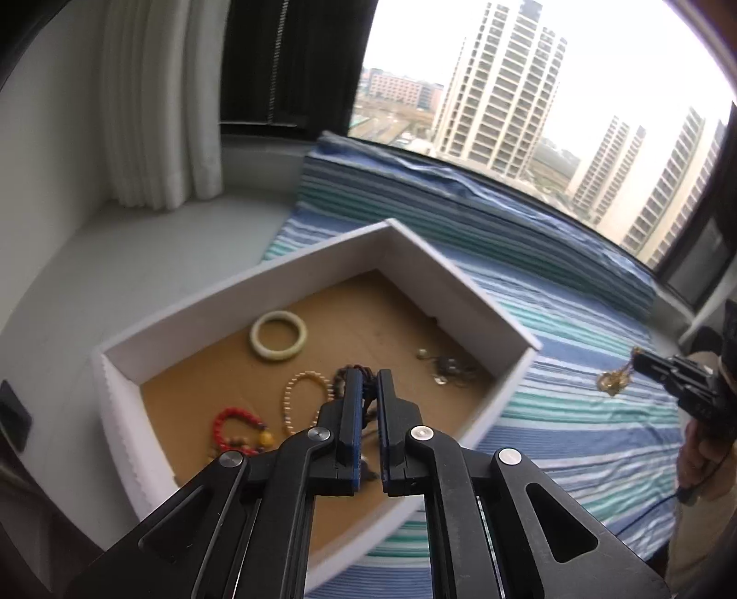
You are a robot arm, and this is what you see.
What's the camera depth reading for the spot at pixel (x=220, y=113)? Use mm. A rough figure will do. approximately 560 millimeters
is the spot at pixel (x=481, y=392) closer than 800 millimeters to the camera yes
Quick sanity check: the spot at pixel (x=435, y=128) more than 930 millimeters out from the camera? no
1000 millimeters — is the spot at pixel (x=522, y=278) closer than that to the camera? yes
What distance is the spot at pixel (x=459, y=289) from the camera at? Use mm. A rough figure will do. approximately 383 millimeters
the spot at pixel (x=378, y=269) vs the spot at pixel (x=302, y=327), which is further away the spot at pixel (x=378, y=269)
Length of the straight line joining the spot at pixel (x=378, y=269) and the spot at pixel (x=220, y=113)? Use mm. A rough figure will do. approximately 614 millimeters
